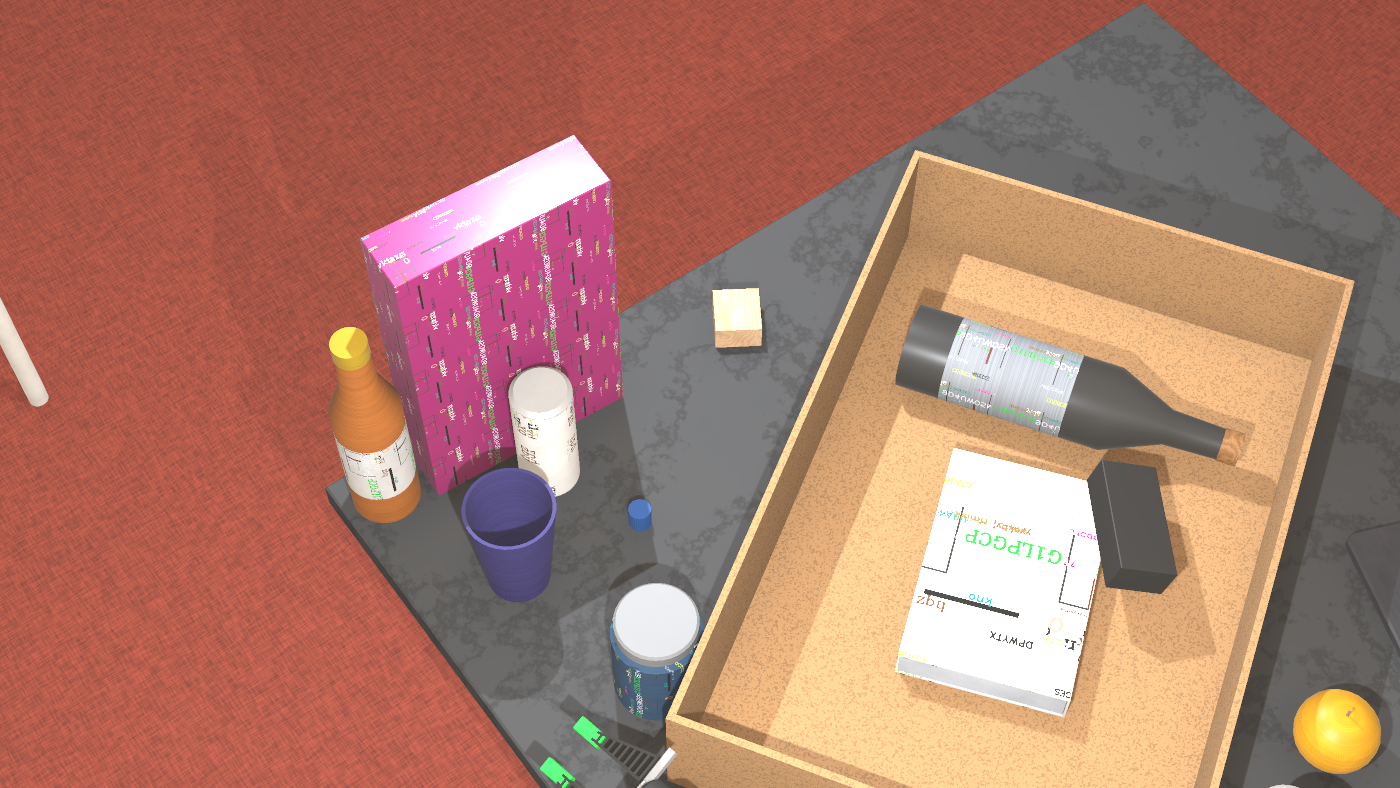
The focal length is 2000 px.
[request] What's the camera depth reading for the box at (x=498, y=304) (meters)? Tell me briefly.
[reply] 1.59 meters from the camera.
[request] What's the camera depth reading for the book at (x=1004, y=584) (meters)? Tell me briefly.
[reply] 1.66 meters from the camera.
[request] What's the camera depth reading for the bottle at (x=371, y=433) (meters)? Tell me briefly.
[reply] 1.62 meters from the camera.
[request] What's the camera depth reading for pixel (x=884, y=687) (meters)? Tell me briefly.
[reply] 1.65 meters from the camera.
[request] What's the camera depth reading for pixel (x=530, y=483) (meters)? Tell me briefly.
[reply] 1.64 meters from the camera.
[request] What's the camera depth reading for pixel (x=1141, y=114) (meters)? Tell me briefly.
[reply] 1.99 meters from the camera.
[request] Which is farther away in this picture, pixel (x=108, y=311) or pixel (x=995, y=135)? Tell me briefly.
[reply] My answer is pixel (x=108, y=311).
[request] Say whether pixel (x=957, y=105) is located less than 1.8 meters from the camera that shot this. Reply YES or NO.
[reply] NO
